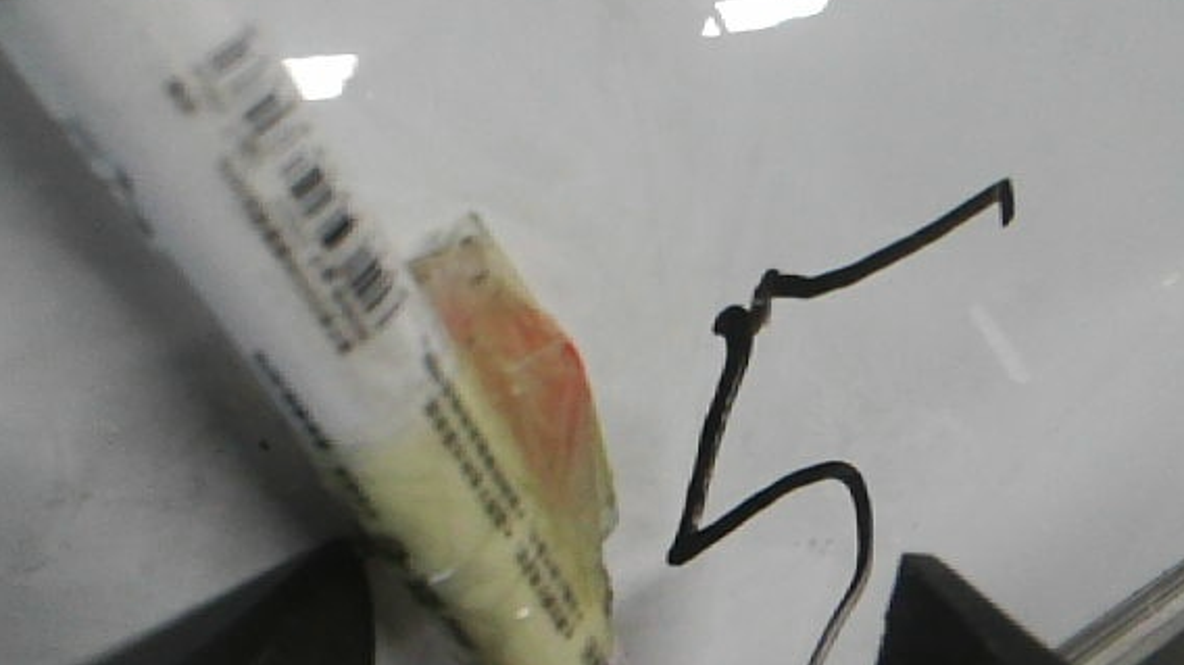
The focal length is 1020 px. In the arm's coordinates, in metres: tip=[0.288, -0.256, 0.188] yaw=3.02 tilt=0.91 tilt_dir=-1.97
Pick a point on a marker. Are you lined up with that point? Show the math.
Marker: at (357, 392)
Spot straight below the gripper: (620, 621)
Offset right in the image ≈ -0.035 m
Offset up in the image ≈ 0.010 m
Image right, in the arm's axes = (cos(yaw), sin(yaw)) = (cos(3.02), sin(3.02)) = (-0.993, 0.121)
Image up, in the arm's axes = (-sin(yaw), cos(yaw)) = (-0.121, -0.993)
Move = offset right · image right + offset up · image up = -0.035 · (-0.993, 0.121) + 0.010 · (-0.121, -0.993) = (0.034, -0.014) m
Goal = tip + move = (0.288, -0.256) + (0.034, -0.014) = (0.322, -0.270) m
Length of the move = √(0.034² + (-0.014)²) = 0.037 m
Lined up (within 0.02 m)? 0.037 ≥ 0.02, so no
